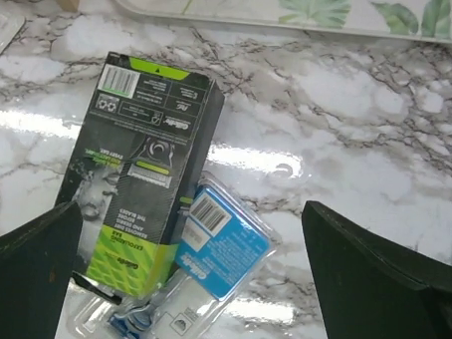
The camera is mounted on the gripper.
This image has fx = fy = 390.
Q: Will the fingertips go beyond the box at <135, 167> if the gripper is pushed forward 8.1 cm?
[1] No
[2] Yes
A: 1
Q: Quick question: if the gripper goes left, does it move away from the box at <135, 167>?
[1] No
[2] Yes
A: 1
